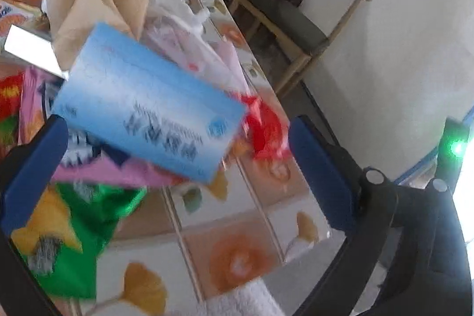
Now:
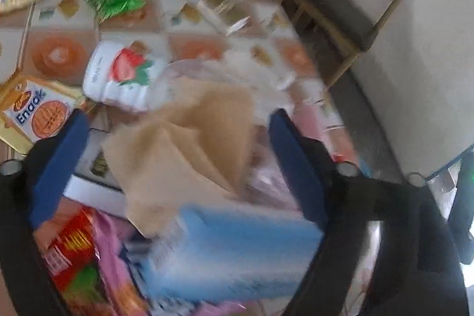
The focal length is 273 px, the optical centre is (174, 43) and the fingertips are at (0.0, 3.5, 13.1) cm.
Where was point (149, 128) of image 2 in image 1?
out of view
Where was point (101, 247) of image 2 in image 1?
[26, 89]
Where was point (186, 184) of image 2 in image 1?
[98, 12]
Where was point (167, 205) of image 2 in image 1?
[83, 32]
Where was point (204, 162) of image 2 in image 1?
[113, 7]
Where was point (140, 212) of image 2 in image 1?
[62, 45]
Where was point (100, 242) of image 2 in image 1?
[26, 85]
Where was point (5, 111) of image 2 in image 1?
out of view
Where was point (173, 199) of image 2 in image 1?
[88, 25]
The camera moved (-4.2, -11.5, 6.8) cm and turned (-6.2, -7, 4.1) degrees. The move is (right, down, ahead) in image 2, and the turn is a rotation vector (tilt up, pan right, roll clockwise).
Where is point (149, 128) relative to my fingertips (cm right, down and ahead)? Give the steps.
In image 1: out of view, so can't triangulate
Depth by eye ~ 13.9 cm
Right of the camera ~ -1.3 cm
Down from the camera ~ 4.5 cm
From the fingertips = (right, down, depth) - fingertips = (-1.3, 4.5, 13.9) - (0.0, 3.5, 13.1) = (-1.3, 1.0, 0.8) cm
If I closed now, would that point be between the fingertips? maybe
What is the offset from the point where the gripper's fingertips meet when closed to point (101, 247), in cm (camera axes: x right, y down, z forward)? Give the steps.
In image 1: (26, 89)
Lens distortion: too large to triangulate
Depth by eye ~ 13.9 cm
Right of the camera ~ -4.8 cm
Down from the camera ~ 13.5 cm
From the fingertips = (right, down, depth) - fingertips = (-4.8, 13.5, 13.9) - (0.0, 3.5, 13.1) = (-4.8, 10.0, 0.8) cm
If I closed now, would that point be between the fingertips? no
